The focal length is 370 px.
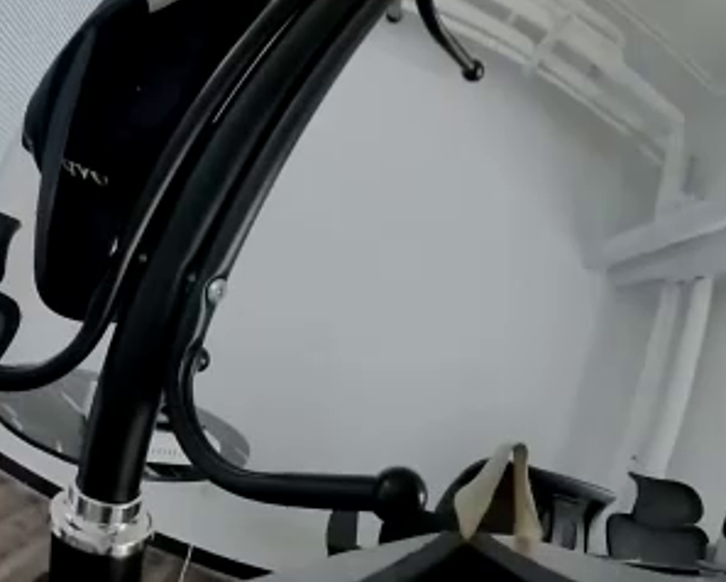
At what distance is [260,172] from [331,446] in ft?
4.869

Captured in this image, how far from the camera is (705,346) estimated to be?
1123 mm

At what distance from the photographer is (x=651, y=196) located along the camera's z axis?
178.6 cm

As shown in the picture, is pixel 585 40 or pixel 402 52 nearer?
pixel 585 40

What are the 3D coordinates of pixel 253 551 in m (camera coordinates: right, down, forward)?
(-0.539, 1.102, 1.400)

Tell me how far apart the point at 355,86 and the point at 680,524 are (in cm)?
231.0

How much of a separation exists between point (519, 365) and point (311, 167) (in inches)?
52.21

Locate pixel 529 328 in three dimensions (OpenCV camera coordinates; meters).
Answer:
(0.774, 0.166, 1.605)

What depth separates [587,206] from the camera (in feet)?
5.747

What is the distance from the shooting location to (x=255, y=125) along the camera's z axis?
0.597 feet

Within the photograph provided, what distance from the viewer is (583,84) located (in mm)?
1533

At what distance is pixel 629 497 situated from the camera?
807mm

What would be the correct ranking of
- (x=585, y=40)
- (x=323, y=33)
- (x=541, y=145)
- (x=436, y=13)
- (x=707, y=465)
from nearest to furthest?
(x=323, y=33)
(x=436, y=13)
(x=707, y=465)
(x=585, y=40)
(x=541, y=145)

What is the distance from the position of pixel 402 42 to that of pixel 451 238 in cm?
116.9

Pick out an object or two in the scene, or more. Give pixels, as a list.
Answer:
- silver ring (108, 522)

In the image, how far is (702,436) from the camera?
0.964m

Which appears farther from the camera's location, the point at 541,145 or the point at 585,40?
the point at 541,145

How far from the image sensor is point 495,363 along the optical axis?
1568 millimetres
